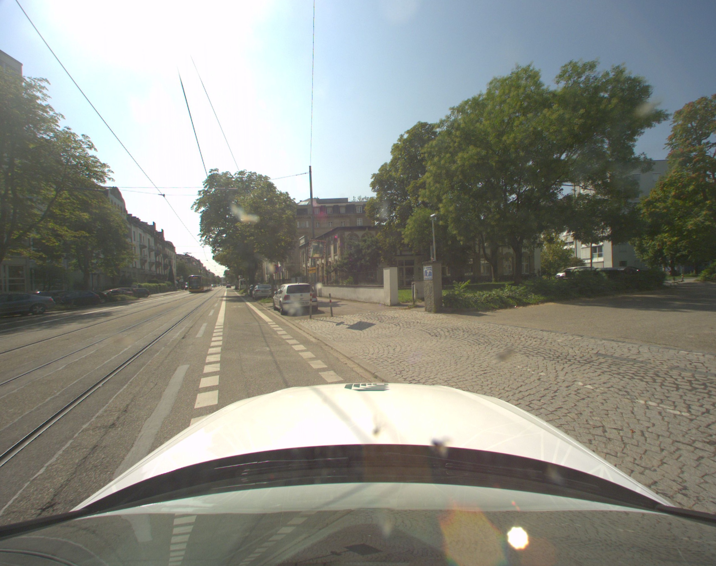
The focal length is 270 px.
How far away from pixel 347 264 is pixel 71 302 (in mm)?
24679

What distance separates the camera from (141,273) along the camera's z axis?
6419cm

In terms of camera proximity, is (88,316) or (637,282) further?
(637,282)

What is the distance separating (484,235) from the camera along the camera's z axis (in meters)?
14.8

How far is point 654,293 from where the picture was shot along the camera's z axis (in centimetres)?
1420

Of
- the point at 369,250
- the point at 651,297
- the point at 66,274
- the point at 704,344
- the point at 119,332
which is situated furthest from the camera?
the point at 66,274

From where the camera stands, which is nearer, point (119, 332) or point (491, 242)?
point (119, 332)

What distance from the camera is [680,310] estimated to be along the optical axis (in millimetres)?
8694

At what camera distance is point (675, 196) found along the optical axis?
68.2 ft

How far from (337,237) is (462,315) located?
27637mm

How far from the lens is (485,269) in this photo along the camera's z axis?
113 ft

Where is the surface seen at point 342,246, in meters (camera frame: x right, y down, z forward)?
(-2.55, -4.35, 34.08)

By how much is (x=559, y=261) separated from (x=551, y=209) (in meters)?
38.7

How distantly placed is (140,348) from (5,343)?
4.82 meters

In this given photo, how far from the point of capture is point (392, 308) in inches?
463

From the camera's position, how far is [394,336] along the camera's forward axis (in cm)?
703

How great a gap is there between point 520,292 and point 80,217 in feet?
107

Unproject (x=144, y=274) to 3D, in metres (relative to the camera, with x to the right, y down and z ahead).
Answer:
(-52.87, -1.70, 64.78)

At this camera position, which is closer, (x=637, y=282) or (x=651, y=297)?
(x=651, y=297)

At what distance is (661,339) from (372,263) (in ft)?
73.2

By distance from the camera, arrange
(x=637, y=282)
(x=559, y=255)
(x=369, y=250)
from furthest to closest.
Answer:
(x=559, y=255) → (x=369, y=250) → (x=637, y=282)

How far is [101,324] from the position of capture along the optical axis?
35.7 ft

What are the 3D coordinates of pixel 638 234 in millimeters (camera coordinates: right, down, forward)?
(17463, -2914, 16967)
